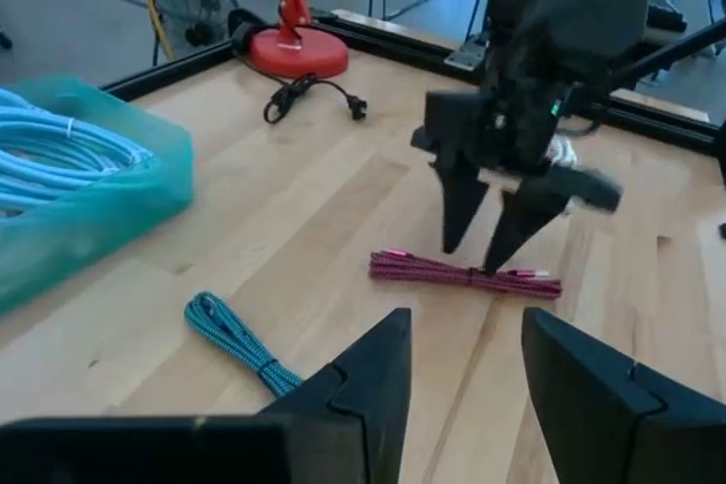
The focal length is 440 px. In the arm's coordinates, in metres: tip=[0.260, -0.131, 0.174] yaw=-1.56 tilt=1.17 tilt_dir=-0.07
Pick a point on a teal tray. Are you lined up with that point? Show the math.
Teal tray: pixel (73, 230)
Where the gripper would land if lowered straight down: below the image
Gap right in the image ≈ -0.240 m
Gap up in the image ≈ 0.171 m
Image right, in the arm's axes = (cos(yaw), sin(yaw)) = (cos(-1.56), sin(-1.56)) = (0.011, -1.000)
Image up, in the arm's axes = (-sin(yaw), cos(yaw)) = (1.000, 0.011)
Move = gap right · image right + gap up · image up = -0.240 · (0.011, -1.000) + 0.171 · (1.000, 0.011) = (0.168, 0.242) m
Target = tip + move = (0.260, -0.131) + (0.168, 0.242) = (0.428, 0.111) m
Distance to move = √(0.168² + 0.242²) = 0.295 m
Lined up (within 0.02 m)? 0.295 ≥ 0.02, so no
